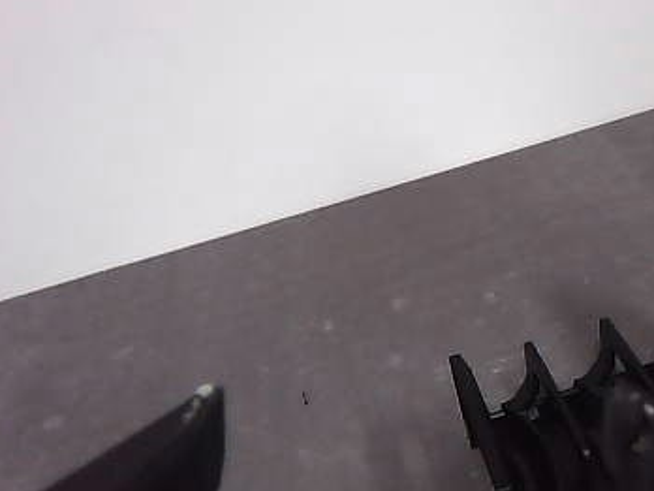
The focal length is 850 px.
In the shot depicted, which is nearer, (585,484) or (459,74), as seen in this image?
(585,484)

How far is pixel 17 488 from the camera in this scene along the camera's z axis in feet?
2.26

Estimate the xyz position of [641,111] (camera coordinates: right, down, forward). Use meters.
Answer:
(0.342, -0.146, 0.901)

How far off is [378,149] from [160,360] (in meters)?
0.31

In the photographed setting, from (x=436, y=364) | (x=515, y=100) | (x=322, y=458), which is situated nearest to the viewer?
(x=322, y=458)

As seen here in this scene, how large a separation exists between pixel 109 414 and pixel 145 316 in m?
0.13

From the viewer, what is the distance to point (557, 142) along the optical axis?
0.90 meters

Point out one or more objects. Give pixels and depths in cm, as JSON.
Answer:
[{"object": "rack", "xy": [545, 446], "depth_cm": 54.2}]

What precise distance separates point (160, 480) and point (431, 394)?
556 mm

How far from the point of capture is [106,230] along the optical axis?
910 mm

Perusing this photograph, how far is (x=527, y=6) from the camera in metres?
0.84

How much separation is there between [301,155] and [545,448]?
0.45 meters

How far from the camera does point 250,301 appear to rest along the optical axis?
2.646 ft

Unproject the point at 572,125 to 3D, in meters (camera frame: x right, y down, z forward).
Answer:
(0.267, -0.132, 0.908)

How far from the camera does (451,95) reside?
875 millimetres

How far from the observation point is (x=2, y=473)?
0.71m

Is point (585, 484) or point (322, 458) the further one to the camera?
point (322, 458)

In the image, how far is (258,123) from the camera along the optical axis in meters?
0.87
